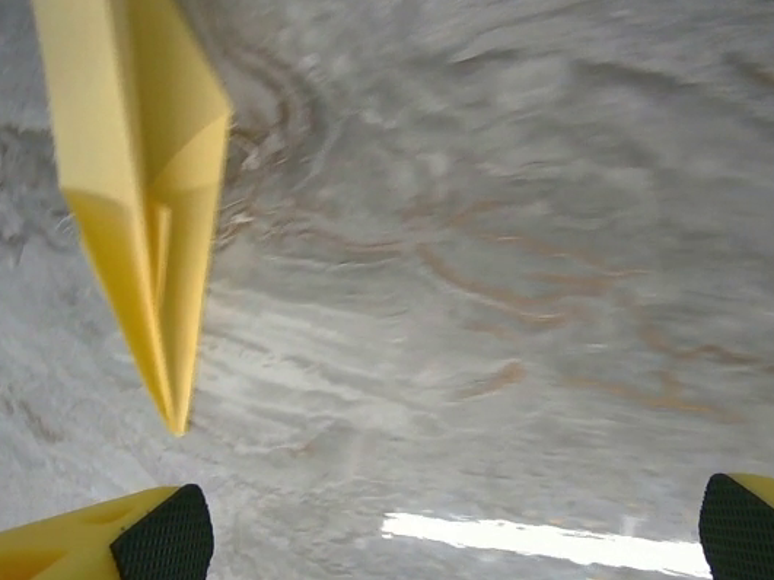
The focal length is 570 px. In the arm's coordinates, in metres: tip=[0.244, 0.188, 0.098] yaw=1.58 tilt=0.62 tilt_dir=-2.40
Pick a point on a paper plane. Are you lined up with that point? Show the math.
Paper plane: pixel (136, 95)
Going straight down, the gripper lands at: (574, 410)
Gap right in the picture: about -0.176 m
Gap up in the picture: about 0.120 m
Picture right, in the arm's axes = (cos(yaw), sin(yaw)) = (cos(1.58), sin(1.58)) = (-0.009, 1.000)
Picture up, in the arm's axes = (-sin(yaw), cos(yaw)) = (-1.000, -0.009)
Move = gap right * picture right + gap up * picture up = -0.176 * (-0.009, 1.000) + 0.120 * (-1.000, -0.009) = (-0.118, -0.177) m
Target = tip + move = (0.244, 0.188) + (-0.118, -0.177) = (0.126, 0.011) m
Length of the move = sqrt((-0.118)^2 + (-0.177)^2) = 0.213 m
Lined up (within 0.02 m)? 0.213 >= 0.02, so no
